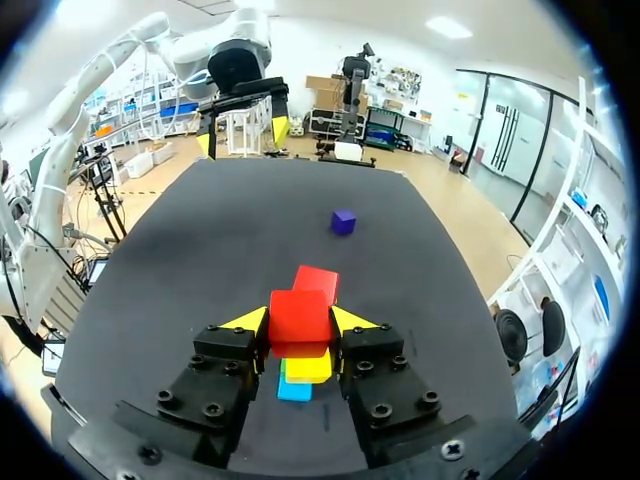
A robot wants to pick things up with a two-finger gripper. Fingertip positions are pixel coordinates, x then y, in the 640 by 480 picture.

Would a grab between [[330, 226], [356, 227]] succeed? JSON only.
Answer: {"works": true}

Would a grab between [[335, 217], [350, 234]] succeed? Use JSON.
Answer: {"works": true}

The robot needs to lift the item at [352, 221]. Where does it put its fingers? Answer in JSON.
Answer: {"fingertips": [[329, 216], [357, 233]]}

